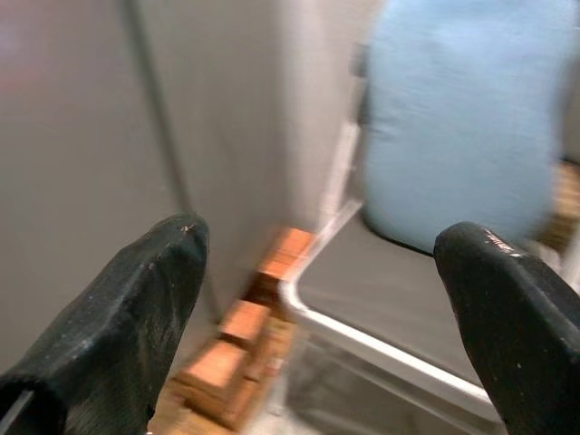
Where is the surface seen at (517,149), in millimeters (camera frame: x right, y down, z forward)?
(342, -98, 543)

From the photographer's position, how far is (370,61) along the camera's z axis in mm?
652

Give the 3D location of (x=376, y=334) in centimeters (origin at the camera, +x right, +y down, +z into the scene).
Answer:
(12.6, 17.4, 52.4)

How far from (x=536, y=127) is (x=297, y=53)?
0.527 m

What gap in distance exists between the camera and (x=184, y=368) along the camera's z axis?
0.771 m

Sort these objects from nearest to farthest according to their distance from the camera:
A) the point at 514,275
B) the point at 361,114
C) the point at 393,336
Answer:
the point at 514,275
the point at 393,336
the point at 361,114

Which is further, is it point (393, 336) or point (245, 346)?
point (245, 346)

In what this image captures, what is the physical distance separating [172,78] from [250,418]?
2.460ft

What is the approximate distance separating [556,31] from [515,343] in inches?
24.19

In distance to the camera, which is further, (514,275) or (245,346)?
(245,346)

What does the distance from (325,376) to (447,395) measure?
484mm

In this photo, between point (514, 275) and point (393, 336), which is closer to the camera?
point (514, 275)

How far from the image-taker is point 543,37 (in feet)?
1.678

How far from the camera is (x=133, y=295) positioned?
0.209 ft

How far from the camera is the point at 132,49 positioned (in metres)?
0.445

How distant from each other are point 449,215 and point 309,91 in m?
0.457

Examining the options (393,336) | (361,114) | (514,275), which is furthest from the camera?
(361,114)

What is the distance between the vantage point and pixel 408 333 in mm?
523

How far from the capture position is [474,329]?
3.28 inches

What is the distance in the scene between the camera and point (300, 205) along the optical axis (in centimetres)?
106.6

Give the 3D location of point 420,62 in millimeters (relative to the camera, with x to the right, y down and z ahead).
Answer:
(215, -250, 595)

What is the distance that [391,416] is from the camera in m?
0.829
